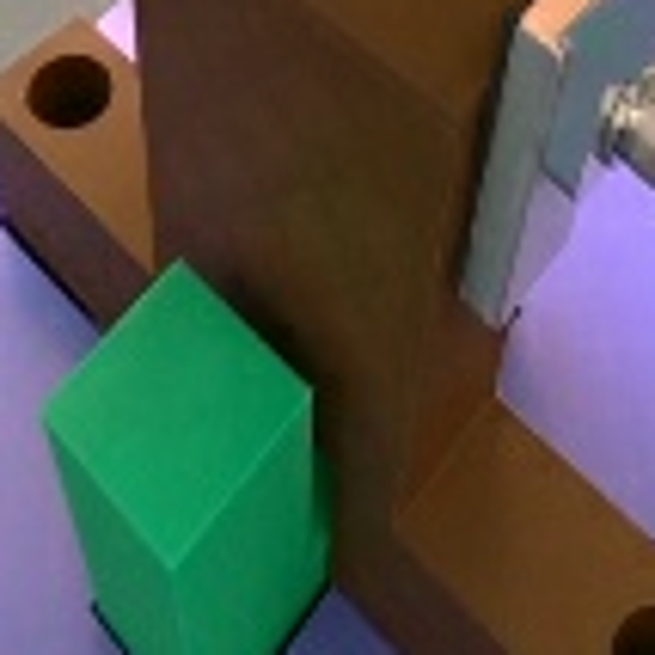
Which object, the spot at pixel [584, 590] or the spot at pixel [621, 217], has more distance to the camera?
spot at pixel [621, 217]
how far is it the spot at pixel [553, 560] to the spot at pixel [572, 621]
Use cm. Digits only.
0.9
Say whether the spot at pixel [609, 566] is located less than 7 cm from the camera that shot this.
nope
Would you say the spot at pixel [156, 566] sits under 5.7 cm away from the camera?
nope
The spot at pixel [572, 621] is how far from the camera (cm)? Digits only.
16.8
